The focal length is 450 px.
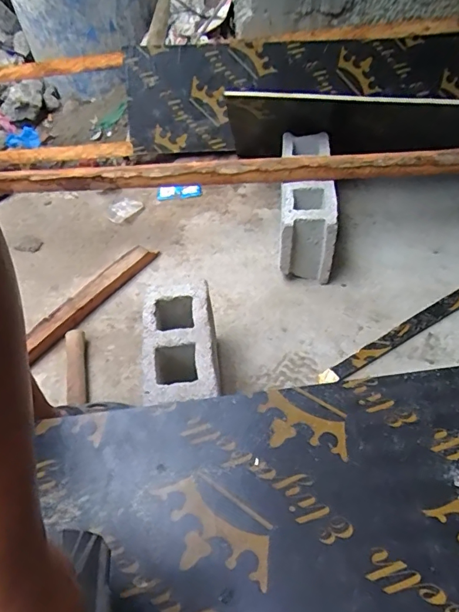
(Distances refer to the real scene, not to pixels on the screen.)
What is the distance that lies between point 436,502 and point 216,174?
83.7cm

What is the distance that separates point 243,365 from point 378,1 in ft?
4.451

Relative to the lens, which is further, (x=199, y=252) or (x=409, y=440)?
(x=199, y=252)

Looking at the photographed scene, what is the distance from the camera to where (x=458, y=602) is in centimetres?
45.8

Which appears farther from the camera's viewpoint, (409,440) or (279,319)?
(279,319)

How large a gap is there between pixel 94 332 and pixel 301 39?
1.105m

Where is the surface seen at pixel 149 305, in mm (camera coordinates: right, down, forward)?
(-148, -1, 841)

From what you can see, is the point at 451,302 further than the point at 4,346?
Yes

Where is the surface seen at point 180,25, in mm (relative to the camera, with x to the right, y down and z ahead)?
(-172, -983, 1585)

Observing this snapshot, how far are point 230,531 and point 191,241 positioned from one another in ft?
2.897

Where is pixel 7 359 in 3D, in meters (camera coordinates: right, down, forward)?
(-0.123, 0.030, 0.250)

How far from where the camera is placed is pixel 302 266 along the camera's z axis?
1097 millimetres

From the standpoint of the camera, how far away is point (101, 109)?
1.702 metres

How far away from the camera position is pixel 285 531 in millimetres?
518

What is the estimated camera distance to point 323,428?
0.602 m

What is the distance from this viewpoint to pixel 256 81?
138.0cm

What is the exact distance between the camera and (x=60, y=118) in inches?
68.41

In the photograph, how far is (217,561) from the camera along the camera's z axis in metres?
0.503

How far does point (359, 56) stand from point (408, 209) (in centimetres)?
55.1

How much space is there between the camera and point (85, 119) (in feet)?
5.659

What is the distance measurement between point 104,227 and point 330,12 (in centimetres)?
97.1

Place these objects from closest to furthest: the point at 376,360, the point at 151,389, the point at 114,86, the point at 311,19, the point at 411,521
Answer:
the point at 411,521 < the point at 151,389 < the point at 376,360 < the point at 311,19 < the point at 114,86

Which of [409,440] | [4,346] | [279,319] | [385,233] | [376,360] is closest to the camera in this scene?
[4,346]
